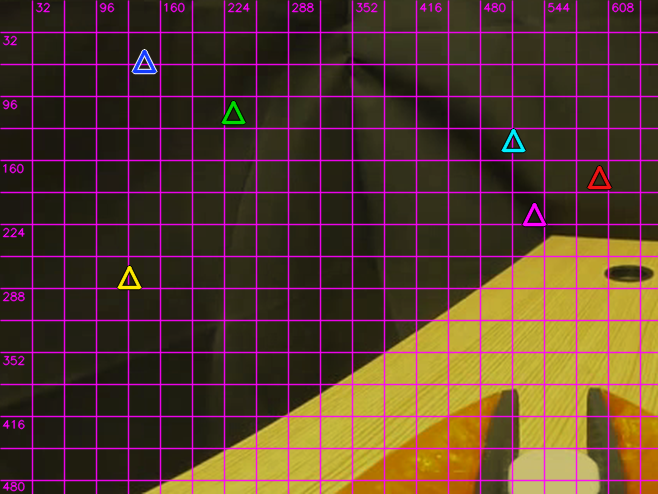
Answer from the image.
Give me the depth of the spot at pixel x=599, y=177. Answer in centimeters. 55.5 centimetres
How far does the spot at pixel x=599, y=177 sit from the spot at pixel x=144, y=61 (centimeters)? 57.7 centimetres
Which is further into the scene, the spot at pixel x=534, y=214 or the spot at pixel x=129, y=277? The spot at pixel x=534, y=214
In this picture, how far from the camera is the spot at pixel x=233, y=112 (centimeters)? 57.6 centimetres
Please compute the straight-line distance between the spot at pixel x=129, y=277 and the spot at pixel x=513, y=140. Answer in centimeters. 51.7 centimetres
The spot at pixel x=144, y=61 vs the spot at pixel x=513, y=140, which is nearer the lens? The spot at pixel x=144, y=61
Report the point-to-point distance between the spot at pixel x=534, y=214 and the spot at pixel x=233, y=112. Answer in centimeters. 43.2 centimetres
